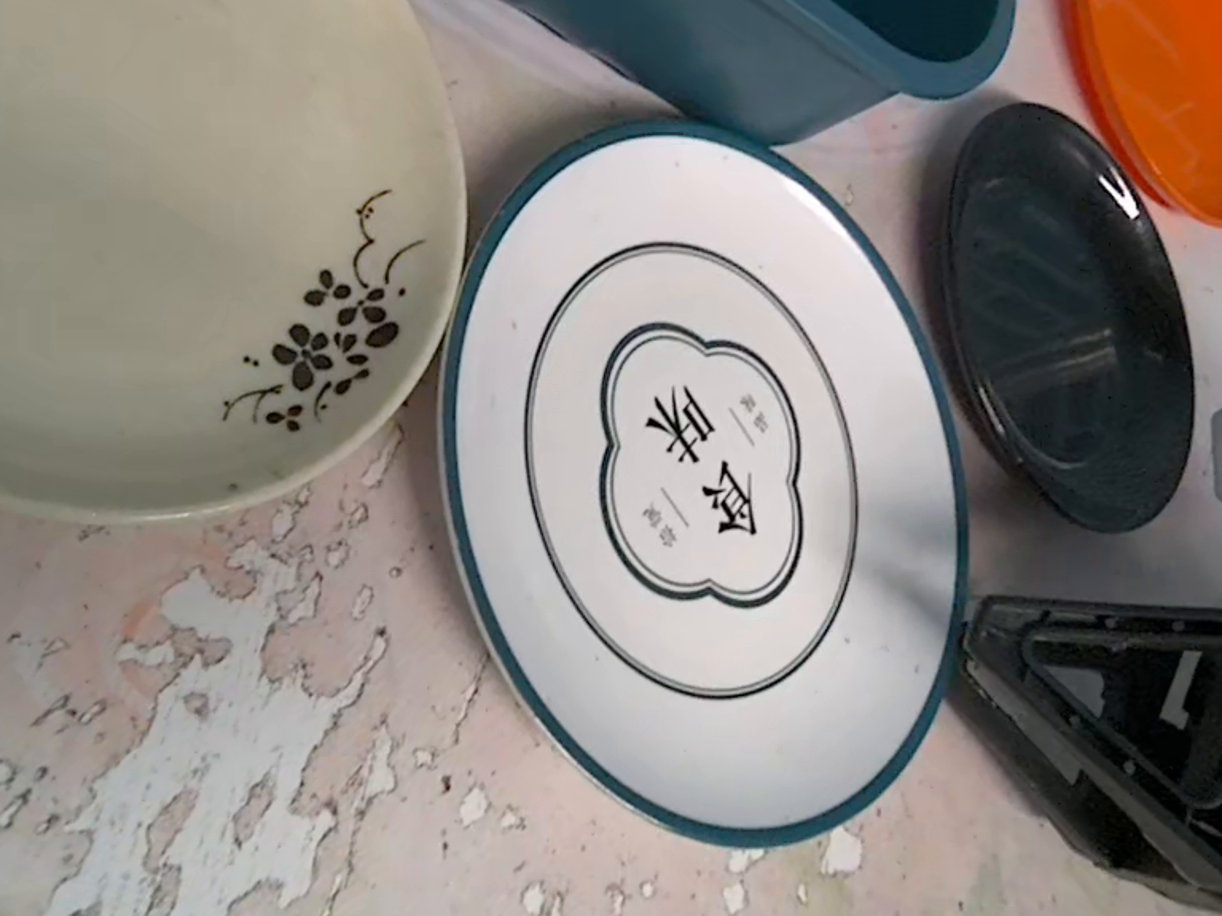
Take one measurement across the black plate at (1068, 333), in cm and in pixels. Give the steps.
Actual span ≈ 15.0 cm
Edge pixels: (1033, 106), (1098, 529)
Span in pixels = sqrt((1098 - 1033)^2 + (529 - 106)^2) = 428 px
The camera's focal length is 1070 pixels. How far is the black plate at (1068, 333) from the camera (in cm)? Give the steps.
Depth = focal length * actual span / span in pixels = 1070 * 15.0 / 428 = 37.5 cm
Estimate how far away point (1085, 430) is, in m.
0.40
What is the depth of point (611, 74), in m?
0.31
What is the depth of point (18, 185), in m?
0.21
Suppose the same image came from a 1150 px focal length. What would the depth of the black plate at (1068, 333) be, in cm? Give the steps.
Depth = focal length * actual span / span in pixels = 1150 * 15.0 / 428 = 40.3 cm
